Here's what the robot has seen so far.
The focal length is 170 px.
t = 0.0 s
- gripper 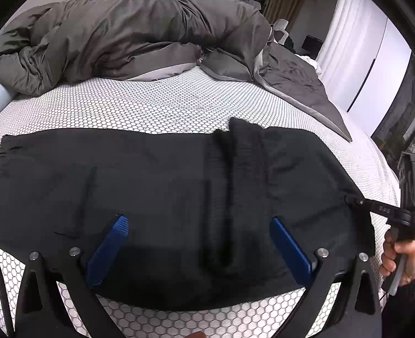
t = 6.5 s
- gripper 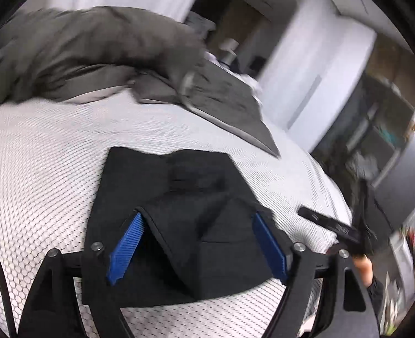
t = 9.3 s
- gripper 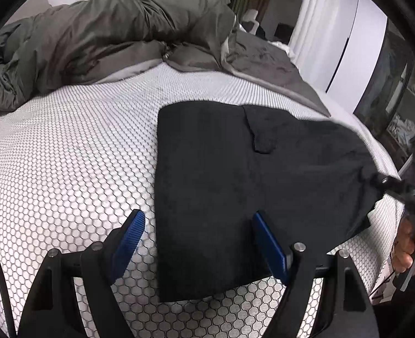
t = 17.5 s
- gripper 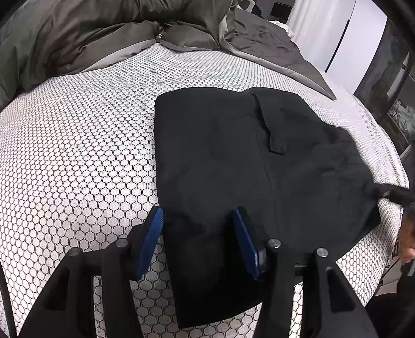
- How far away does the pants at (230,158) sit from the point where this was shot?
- approximately 0.161 m
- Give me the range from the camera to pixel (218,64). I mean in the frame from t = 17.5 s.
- approximately 0.439 m
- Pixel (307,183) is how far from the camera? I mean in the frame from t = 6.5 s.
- approximately 0.696 m
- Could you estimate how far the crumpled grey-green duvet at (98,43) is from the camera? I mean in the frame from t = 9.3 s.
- approximately 0.331 m
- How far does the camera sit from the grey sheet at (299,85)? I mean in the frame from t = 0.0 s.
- approximately 0.674 m
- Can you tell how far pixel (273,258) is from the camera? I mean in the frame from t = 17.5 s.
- approximately 0.065 m
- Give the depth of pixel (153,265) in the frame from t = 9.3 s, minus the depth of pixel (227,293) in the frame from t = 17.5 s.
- 0.029 m
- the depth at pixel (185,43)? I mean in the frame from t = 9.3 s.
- approximately 0.571 m
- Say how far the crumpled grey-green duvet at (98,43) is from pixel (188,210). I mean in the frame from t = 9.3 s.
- approximately 0.561 m
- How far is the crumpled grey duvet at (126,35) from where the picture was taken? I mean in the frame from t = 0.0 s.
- approximately 0.331 m
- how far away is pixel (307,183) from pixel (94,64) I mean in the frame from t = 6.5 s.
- approximately 1.010 m
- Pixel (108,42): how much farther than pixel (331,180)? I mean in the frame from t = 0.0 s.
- approximately 0.044 m
